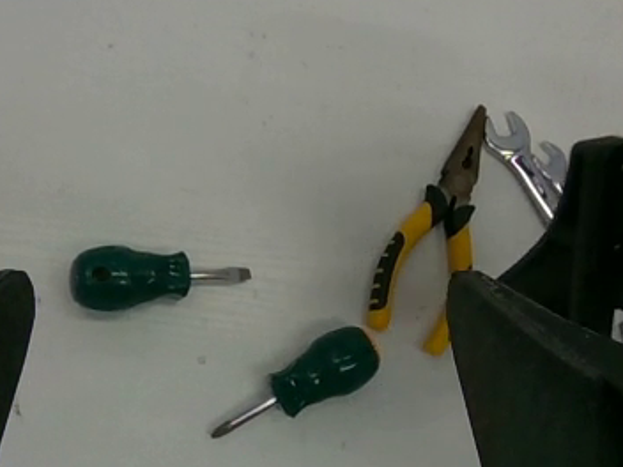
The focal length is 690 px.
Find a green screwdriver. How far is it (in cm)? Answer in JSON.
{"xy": [115, 278], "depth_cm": 34.1}
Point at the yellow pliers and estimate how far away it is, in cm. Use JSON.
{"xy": [446, 204], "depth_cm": 41.7}
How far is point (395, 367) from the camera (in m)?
0.393
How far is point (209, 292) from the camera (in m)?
0.380
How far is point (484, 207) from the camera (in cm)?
43.3
